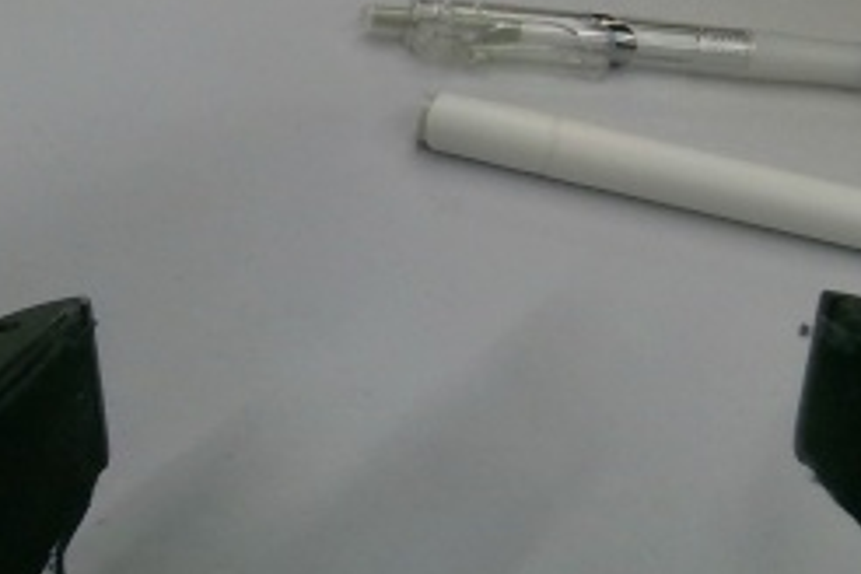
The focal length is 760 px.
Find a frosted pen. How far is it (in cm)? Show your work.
Pixel: (516, 138)
Edge pixels: (760, 227), (774, 169)
Size in pixels = sqrt((774 - 760)**2 + (227 - 169)**2) = 60 px
Actual size ~ 1.2 cm
Depth = focal length * actual size / size in pixels = 760 * 1.2 / 60 = 15.2 cm
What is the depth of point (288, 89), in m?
0.174
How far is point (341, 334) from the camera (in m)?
0.140
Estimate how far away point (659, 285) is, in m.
0.153
